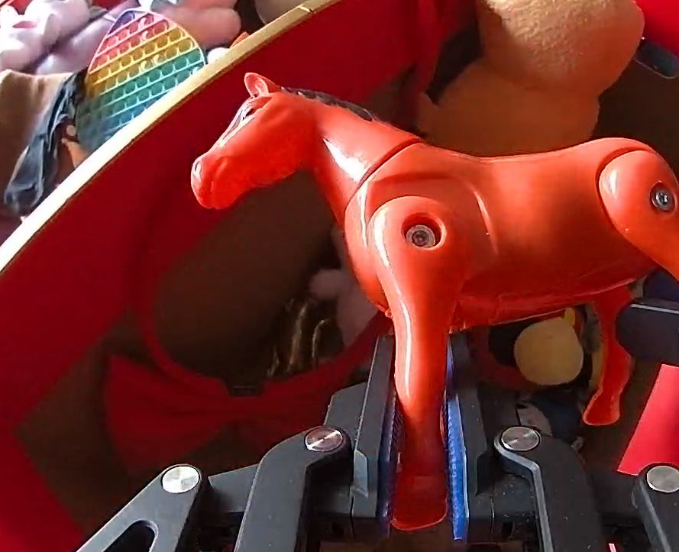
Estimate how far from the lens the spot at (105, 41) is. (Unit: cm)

around 49.5 cm

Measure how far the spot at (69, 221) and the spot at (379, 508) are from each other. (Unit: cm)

around 15.3 cm

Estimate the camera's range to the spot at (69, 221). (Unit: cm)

around 16.0 cm

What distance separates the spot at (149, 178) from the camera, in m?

around 0.182 m

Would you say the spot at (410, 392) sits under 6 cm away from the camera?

no

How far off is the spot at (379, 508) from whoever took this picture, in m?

around 0.072 m

